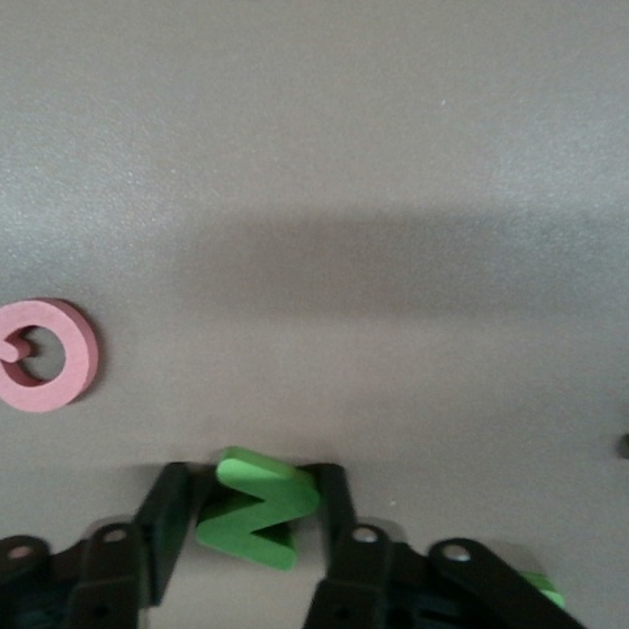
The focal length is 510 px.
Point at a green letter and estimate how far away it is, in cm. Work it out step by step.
Pixel: (254, 514)
Edges: (243, 557), (276, 460)
Size in the image = √((276 − 243)² + (557 − 460)²) = 102 px
Physical size ≈ 3.1 cm
Depth = focal length × physical size ÷ size in the image = 510 × 3.1 ÷ 102 = 15.5 cm
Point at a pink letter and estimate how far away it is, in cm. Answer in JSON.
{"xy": [36, 354], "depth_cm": 14.9}
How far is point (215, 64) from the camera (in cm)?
13.7
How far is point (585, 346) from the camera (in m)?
0.15
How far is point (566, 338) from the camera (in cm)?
14.9
